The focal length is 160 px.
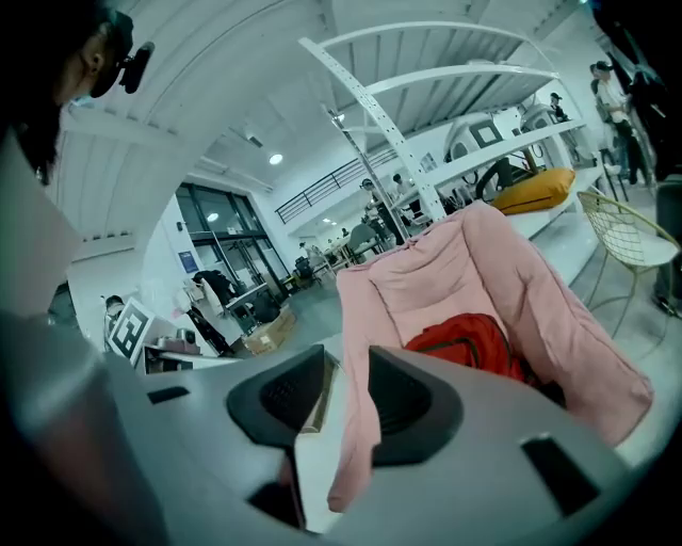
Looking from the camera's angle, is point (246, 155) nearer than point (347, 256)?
No

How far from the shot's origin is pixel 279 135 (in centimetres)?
368.2

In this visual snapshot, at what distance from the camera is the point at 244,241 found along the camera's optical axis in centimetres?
414.2

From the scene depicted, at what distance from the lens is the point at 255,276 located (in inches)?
157.89

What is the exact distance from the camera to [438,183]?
1.504 ft

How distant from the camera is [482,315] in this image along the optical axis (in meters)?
0.316

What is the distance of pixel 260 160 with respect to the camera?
13.750 feet

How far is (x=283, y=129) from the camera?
352.3 cm

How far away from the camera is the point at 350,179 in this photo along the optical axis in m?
4.835

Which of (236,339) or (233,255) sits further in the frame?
(233,255)

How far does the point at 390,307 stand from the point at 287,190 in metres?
5.775

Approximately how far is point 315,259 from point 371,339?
13.153 ft

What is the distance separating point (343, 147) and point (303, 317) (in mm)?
5295

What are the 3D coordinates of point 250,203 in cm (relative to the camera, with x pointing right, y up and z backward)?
(-335.0, 228.1, -480.5)

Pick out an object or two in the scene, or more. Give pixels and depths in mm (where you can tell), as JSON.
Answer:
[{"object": "backpack", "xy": [470, 341], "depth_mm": 299}, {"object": "orange cushion", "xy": [534, 191]}]

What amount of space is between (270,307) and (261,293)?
233 mm

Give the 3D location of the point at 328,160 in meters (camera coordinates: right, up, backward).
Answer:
(-0.657, 3.611, -4.717)
